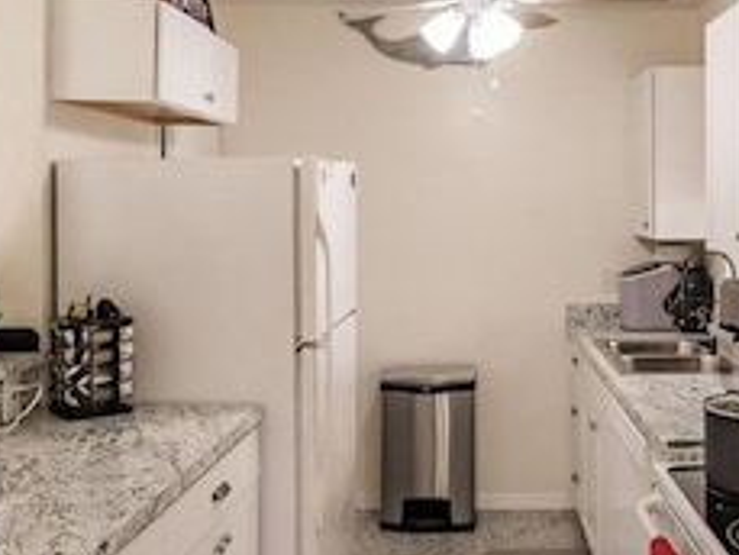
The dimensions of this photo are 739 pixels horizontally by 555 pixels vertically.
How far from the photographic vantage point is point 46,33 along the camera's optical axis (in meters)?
2.85

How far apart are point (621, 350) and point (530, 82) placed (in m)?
1.47

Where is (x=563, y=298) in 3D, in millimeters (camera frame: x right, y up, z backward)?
(974, -98, -4339)

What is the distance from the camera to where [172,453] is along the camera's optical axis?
91.9 inches

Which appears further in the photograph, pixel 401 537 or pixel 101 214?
pixel 401 537

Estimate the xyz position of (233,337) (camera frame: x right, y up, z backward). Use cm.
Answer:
(-38, -17, -285)

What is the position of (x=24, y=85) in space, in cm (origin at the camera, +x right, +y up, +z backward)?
(-99, 58, -284)

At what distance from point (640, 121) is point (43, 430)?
272cm

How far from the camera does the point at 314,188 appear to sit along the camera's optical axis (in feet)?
9.22

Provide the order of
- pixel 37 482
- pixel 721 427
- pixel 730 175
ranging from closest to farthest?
pixel 721 427, pixel 37 482, pixel 730 175

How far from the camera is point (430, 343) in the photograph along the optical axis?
446 cm

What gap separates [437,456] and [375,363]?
582 mm

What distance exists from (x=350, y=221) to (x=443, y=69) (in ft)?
4.39

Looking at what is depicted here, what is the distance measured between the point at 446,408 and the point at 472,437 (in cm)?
20

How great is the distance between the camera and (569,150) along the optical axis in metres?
4.27

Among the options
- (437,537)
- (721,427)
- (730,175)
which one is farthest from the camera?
(437,537)

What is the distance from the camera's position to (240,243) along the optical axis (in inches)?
111

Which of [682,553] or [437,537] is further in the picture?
[437,537]

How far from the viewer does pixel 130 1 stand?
285 centimetres

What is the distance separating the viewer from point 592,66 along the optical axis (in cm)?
422

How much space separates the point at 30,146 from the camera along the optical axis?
2.84 metres

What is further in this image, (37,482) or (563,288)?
(563,288)

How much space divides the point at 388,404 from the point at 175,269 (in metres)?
1.62
